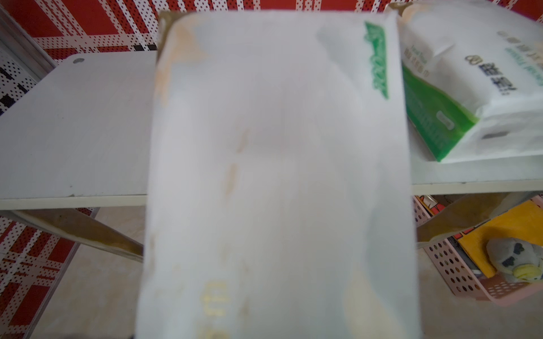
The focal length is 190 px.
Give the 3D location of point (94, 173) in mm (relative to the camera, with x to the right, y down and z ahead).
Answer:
(-135, 4, 143)

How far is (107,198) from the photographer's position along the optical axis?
0.135 meters

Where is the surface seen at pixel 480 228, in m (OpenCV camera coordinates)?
(0.415, 0.115, 0.383)

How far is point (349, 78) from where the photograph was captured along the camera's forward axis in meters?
0.064

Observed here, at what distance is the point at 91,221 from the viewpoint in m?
0.241

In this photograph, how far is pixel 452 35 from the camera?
0.129 metres

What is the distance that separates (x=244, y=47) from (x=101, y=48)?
21.73 inches

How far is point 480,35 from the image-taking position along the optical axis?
12.4 cm

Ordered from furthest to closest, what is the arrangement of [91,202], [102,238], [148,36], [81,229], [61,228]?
[148,36] > [102,238] > [81,229] > [61,228] > [91,202]

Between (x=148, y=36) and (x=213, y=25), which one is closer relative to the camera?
(x=213, y=25)

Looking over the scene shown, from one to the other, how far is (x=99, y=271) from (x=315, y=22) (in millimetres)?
603

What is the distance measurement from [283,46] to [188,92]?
0.115ft

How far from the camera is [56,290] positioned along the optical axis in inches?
16.01

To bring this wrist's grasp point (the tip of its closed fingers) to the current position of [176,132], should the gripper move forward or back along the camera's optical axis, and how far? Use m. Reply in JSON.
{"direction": "back", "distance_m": 0.037}

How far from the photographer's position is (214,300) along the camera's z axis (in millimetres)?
50

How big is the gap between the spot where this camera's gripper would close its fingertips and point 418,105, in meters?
0.154

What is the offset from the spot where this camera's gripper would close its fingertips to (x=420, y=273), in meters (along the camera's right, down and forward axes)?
(0.315, 0.164, 0.313)

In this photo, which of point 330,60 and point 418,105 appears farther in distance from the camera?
point 418,105

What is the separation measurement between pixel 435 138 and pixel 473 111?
0.028m

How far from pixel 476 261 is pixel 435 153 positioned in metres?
0.387

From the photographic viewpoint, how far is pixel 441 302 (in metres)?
0.379

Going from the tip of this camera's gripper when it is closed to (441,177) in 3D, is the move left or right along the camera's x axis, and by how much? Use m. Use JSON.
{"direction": "right", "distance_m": 0.117}

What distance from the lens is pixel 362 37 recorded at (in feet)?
0.217

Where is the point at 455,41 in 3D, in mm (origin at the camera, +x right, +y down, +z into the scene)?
(119, -78, 125)

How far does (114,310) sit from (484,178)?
1.953 ft

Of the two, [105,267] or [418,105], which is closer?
[418,105]

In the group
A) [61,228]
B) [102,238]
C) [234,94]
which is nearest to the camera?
[234,94]
